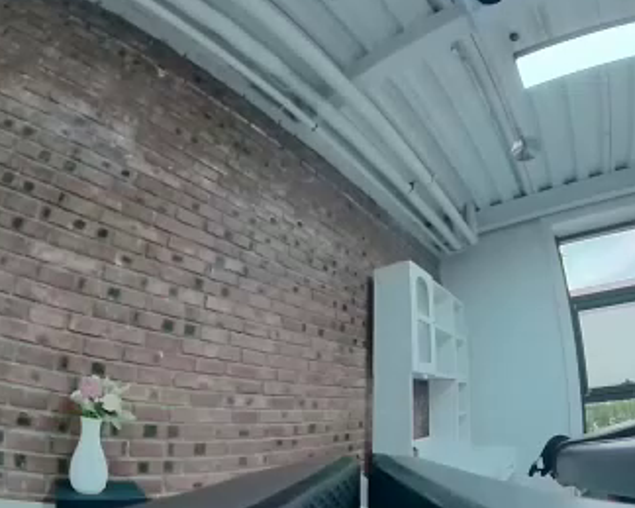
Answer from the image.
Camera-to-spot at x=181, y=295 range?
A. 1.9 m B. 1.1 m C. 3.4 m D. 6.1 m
B. 1.1 m
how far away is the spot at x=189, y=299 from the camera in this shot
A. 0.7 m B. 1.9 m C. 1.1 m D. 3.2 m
C. 1.1 m
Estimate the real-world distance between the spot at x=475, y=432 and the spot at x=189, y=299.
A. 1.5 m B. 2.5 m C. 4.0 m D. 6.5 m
B. 2.5 m
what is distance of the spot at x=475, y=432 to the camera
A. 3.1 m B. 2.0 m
B. 2.0 m
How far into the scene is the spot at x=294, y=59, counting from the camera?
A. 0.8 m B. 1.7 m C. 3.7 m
B. 1.7 m
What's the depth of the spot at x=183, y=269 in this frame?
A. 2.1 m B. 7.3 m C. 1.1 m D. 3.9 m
C. 1.1 m
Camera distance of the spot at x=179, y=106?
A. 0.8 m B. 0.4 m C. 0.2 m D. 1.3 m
D. 1.3 m
